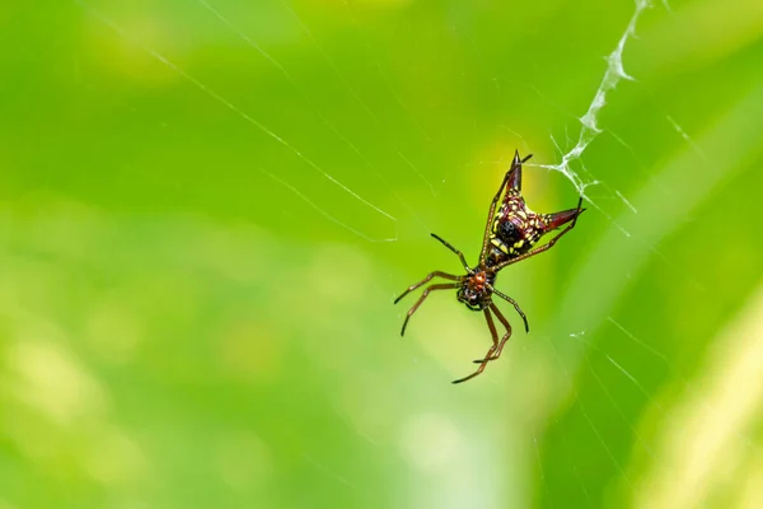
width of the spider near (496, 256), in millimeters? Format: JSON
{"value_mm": 9}
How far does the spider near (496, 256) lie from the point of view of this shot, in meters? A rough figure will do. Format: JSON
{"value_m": 0.08}
